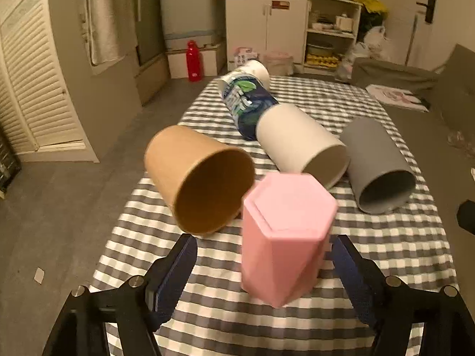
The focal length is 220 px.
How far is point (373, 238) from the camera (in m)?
0.202
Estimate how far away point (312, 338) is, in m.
0.137
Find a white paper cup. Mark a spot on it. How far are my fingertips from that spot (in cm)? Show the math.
Where the fingertips would meet: at (263, 237), depth: about 13.1 cm
White paper cup: at (296, 142), depth: about 21.0 cm
Forward = object depth - fingertip depth = 21.0 - 13.1 = 7.9 cm
Right of the fingertips: about 3.2 cm
Down from the fingertips: about -7.1 cm
Total distance = sqrt(forward^2 + right^2 + down^2) = sqrt(7.9^2 + 3.2^2 + (-7.1)^2) = 11.1 cm
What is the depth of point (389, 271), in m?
0.174
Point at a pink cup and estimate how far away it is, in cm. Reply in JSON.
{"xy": [288, 213], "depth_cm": 11.0}
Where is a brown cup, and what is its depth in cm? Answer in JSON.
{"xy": [203, 178], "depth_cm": 24.2}
